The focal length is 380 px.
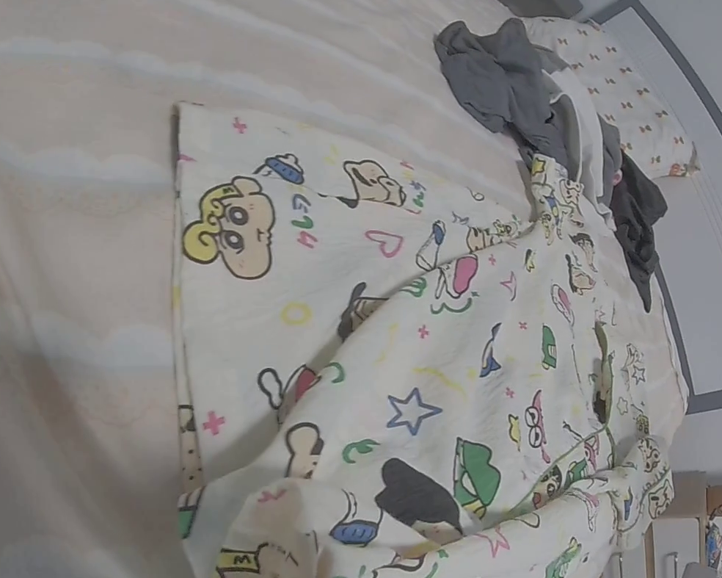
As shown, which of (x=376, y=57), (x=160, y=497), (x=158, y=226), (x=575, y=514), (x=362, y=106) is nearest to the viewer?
(x=160, y=497)

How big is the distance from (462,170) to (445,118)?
6.9 cm

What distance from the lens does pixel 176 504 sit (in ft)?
0.33

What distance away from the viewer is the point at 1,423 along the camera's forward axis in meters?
0.08

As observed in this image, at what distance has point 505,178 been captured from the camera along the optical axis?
0.41 meters

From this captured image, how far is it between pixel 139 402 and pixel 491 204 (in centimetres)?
30.5

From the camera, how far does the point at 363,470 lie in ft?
0.45

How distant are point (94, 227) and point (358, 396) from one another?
11.9 cm

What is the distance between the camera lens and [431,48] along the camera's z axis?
453 millimetres

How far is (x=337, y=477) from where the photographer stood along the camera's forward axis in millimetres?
126

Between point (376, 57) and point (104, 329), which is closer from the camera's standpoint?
point (104, 329)

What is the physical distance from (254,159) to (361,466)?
0.14 meters

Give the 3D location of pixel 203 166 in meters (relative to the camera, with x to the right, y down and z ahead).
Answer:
(-0.064, -0.054, 0.155)

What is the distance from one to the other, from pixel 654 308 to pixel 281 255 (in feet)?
3.51

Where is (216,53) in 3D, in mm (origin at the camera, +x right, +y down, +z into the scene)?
(-79, -142, 206)

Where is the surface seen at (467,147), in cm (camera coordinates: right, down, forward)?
(10.5, -14.1, 37.8)

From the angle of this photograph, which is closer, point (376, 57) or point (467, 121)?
point (376, 57)

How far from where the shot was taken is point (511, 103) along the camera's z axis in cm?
44.1

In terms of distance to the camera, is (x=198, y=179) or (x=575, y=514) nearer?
(x=198, y=179)

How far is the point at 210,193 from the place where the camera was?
0.15m

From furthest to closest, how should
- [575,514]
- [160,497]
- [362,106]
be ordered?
1. [362,106]
2. [575,514]
3. [160,497]

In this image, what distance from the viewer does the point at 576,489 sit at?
232 mm

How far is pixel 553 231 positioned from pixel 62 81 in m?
0.43
